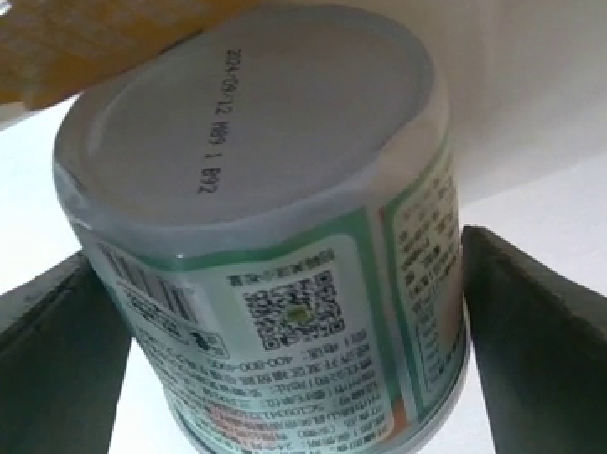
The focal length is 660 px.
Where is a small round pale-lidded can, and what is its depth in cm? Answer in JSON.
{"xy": [257, 191], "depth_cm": 8.9}
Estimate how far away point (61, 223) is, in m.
0.164
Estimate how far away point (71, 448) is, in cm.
10.5
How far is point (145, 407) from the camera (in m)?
0.217
